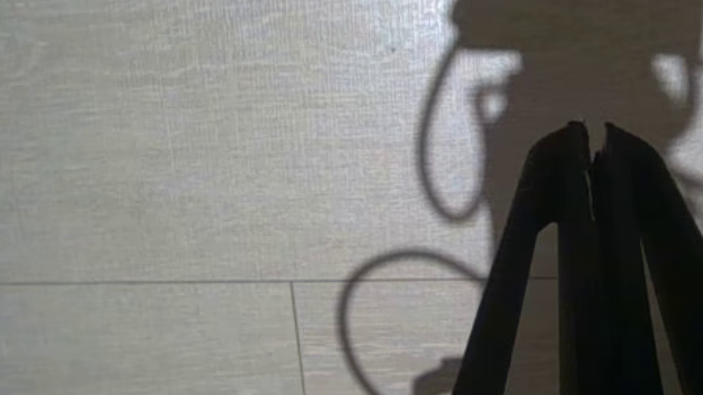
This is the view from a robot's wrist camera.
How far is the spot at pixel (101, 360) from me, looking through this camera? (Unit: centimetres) 56.9 centimetres.
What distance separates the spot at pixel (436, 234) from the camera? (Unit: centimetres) 49.4 centimetres.
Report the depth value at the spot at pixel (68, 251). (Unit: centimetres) 54.7 centimetres.
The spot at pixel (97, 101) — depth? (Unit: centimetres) 51.1 centimetres.
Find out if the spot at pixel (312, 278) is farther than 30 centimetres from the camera Yep.
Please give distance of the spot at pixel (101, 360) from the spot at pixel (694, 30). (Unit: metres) 0.406 metres.
